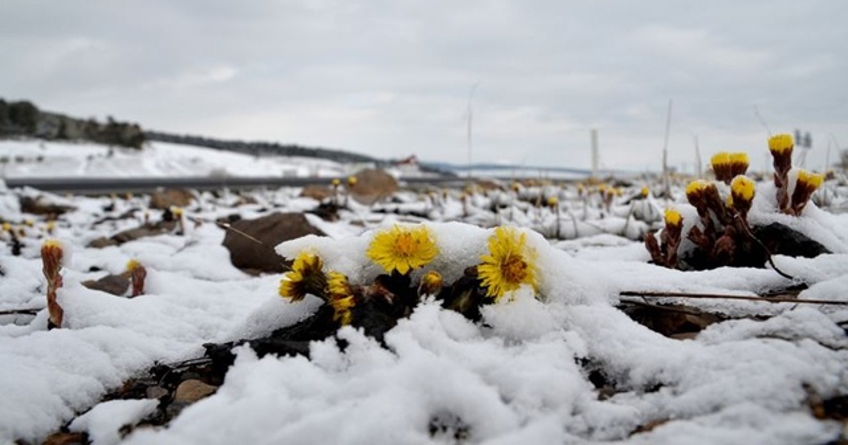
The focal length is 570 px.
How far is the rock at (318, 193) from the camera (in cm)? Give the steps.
Edges: (300, 192), (333, 194)
Real size ≈ 33.3 cm
Size in pixels = sqrt((333 - 300)^2 + (194 - 192)^2) = 33 px
Distance = focal length * real size / size in pixels = 570 * 33.3 / 33 = 575.2 cm
